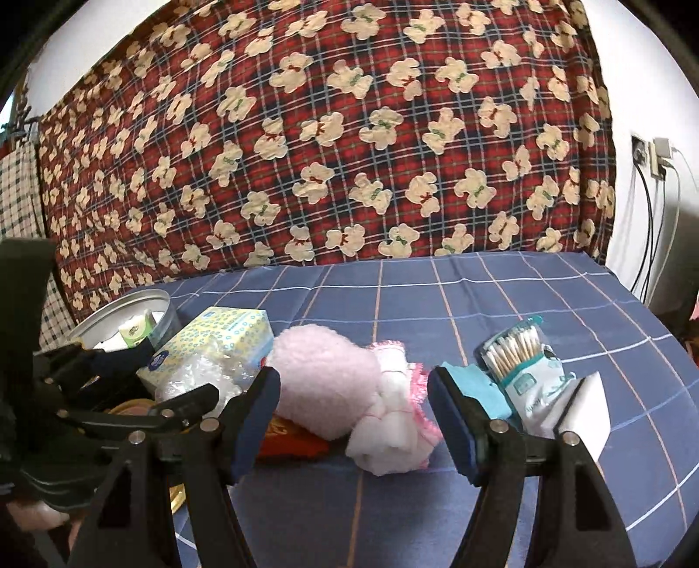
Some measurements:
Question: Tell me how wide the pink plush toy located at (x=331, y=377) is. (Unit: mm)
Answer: 72

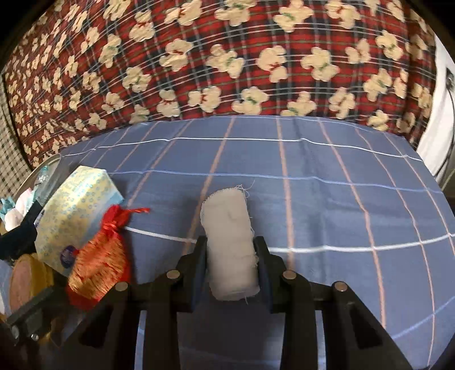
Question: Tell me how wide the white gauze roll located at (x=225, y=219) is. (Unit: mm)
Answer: 29

